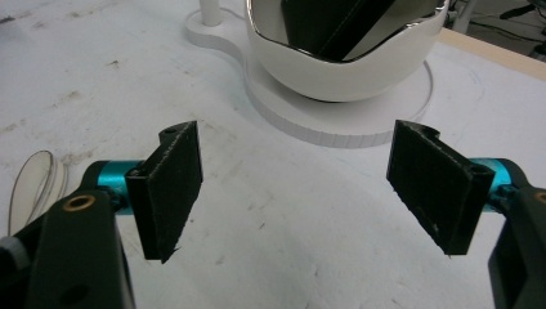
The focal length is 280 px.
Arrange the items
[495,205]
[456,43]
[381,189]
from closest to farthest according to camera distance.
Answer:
[495,205]
[381,189]
[456,43]

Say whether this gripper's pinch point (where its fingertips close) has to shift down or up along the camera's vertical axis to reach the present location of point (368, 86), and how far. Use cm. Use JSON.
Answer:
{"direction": "up", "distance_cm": 4.9}

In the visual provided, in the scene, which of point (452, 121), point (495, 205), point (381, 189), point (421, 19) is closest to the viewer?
point (495, 205)

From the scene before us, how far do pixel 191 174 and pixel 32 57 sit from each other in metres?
0.29

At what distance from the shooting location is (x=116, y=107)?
9.18 inches

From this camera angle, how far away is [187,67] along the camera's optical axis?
266 mm

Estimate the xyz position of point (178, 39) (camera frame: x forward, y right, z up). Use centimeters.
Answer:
(29.5, -10.0, 12.2)

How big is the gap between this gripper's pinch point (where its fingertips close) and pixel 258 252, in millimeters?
73

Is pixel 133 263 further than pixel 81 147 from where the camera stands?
No

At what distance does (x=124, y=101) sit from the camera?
0.782 ft

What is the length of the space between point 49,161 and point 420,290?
0.26 m

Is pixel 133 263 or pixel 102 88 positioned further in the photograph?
pixel 102 88

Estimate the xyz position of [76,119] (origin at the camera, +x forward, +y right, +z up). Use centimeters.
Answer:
(22.6, -15.9, 2.8)

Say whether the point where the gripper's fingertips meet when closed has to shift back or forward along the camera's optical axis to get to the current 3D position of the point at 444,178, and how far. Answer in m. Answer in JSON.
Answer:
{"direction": "back", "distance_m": 0.031}

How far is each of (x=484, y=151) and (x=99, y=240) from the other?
0.833 feet

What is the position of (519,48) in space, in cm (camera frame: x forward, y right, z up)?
(141.2, 125.3, 53.7)

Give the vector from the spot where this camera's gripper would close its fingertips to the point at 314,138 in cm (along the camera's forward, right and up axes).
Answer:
(9.8, 2.3, 1.8)

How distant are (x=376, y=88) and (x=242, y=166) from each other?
10.3cm

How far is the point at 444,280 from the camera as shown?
0.519 ft

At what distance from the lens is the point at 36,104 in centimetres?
23.5

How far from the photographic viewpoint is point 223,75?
0.26 m

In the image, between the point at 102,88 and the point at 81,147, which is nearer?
the point at 81,147

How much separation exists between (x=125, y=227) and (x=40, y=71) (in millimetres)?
201

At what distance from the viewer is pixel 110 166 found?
3.26 inches

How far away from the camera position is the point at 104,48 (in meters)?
0.28

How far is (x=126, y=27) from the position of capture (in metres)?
0.31

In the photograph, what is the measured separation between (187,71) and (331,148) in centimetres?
15.3
